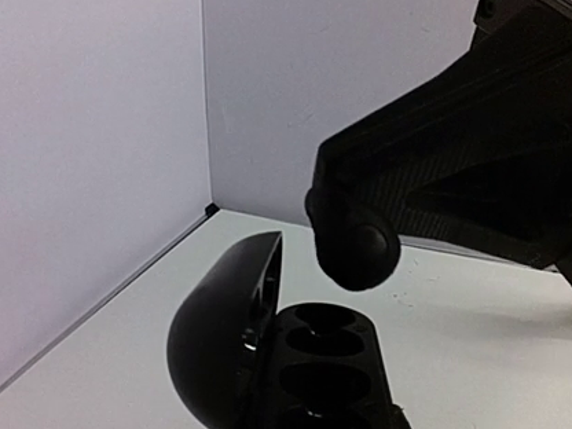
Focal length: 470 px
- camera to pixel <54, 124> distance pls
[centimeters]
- About 58.0 centimeters.
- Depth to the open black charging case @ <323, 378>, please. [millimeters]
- About 88 millimeters.
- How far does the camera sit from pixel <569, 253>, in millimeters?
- About 121 millimeters.
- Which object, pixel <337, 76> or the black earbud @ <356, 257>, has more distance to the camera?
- Pixel <337, 76>.
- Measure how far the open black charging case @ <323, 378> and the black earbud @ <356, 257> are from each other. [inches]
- About 1.0 inches.
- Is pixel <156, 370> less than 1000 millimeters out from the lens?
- Yep.
